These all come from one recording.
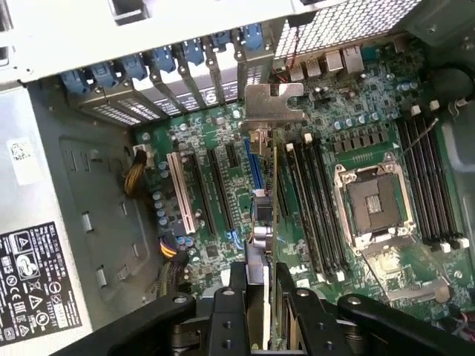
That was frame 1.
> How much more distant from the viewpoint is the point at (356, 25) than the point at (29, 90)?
The point at (356, 25) is 6.6 centimeters farther back.
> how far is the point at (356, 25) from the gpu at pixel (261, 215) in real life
Best guess: 18.8 centimeters.
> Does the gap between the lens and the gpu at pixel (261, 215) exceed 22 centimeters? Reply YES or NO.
NO
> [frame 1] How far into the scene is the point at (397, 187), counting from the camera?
I'd say 31.4 centimeters.
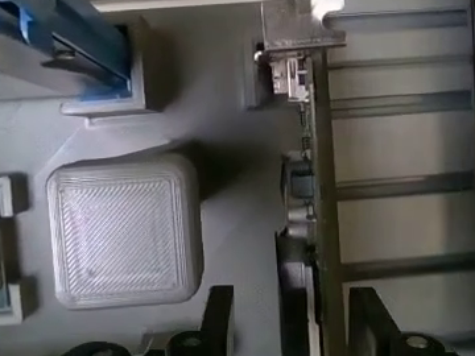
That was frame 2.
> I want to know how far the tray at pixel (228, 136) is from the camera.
It's about 24.2 centimeters away.
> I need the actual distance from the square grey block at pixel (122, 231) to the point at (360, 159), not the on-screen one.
Just about 16.6 centimeters.
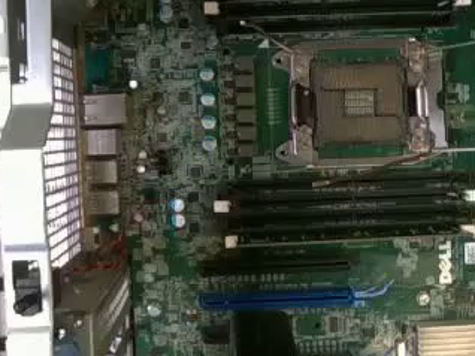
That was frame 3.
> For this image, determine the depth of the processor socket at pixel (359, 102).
Close to 35.4 centimeters.
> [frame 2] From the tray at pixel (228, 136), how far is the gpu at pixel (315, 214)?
Close to 8.9 centimeters.
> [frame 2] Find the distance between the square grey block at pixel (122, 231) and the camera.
Depth: 10.1 centimeters.
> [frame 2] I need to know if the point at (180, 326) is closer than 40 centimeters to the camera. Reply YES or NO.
YES
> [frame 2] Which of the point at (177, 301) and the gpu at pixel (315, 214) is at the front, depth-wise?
It's the point at (177, 301).
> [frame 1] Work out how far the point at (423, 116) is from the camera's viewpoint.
Looks like 30.4 centimeters.
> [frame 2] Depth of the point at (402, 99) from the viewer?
Estimated at 24.2 centimeters.
